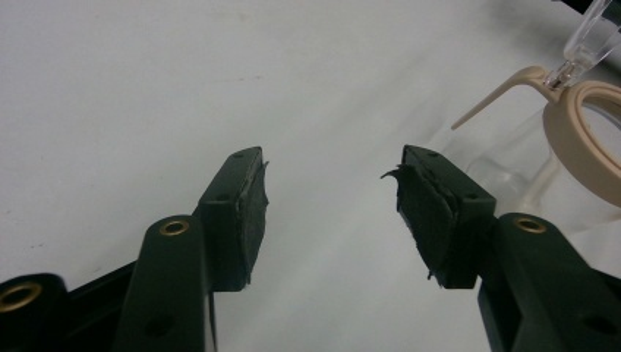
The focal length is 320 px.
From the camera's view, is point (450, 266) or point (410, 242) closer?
point (450, 266)

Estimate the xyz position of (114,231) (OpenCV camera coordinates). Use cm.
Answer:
(-10.7, 3.0, 17.2)

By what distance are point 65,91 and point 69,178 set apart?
0.209 feet

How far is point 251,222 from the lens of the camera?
8.6 cm

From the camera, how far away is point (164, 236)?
7.0 cm

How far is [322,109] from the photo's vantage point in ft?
0.824

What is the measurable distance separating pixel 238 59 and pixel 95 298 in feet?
0.729

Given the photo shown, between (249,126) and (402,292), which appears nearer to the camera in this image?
(402,292)

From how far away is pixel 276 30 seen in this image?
280mm

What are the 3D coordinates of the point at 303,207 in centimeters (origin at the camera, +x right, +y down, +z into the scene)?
(-0.4, 2.0, 20.8)

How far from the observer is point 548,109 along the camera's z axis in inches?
7.38

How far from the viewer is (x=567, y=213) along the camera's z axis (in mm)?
196

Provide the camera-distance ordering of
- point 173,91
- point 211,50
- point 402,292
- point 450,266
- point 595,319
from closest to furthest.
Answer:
1. point 595,319
2. point 450,266
3. point 402,292
4. point 173,91
5. point 211,50

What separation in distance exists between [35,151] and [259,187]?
0.166 meters

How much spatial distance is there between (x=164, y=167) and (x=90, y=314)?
0.143 metres

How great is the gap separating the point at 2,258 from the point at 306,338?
157mm

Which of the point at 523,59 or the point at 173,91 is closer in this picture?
the point at 173,91

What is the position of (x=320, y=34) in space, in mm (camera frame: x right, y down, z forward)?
(9, -131, 293)

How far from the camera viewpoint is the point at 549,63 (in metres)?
0.375

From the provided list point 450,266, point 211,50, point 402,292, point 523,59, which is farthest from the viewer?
point 523,59

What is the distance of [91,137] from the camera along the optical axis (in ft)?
0.633

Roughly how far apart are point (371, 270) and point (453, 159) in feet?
0.412

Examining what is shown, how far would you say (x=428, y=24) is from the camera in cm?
34.9
